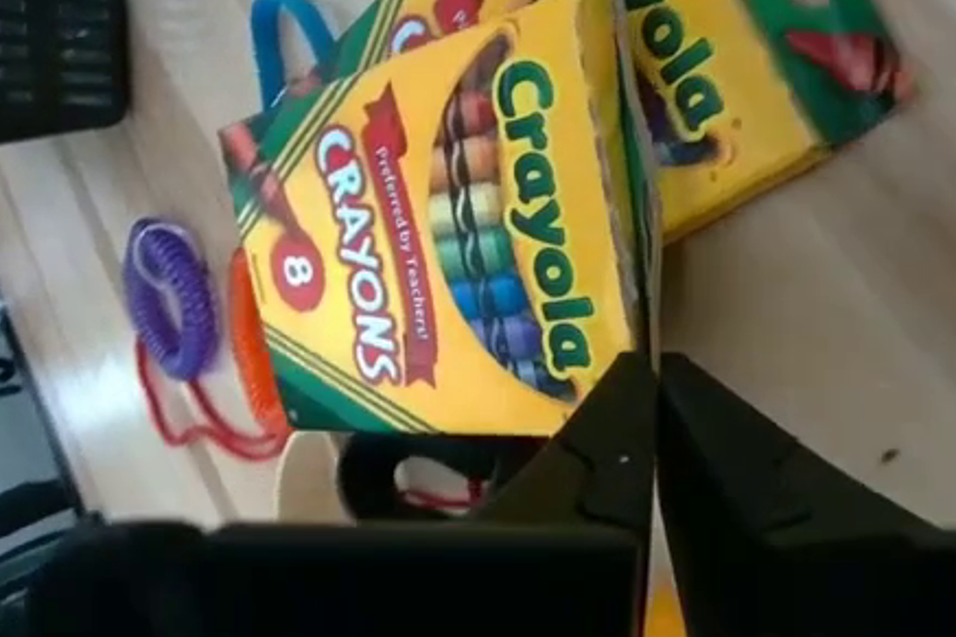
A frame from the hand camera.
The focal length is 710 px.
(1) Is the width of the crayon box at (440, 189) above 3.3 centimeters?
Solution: yes
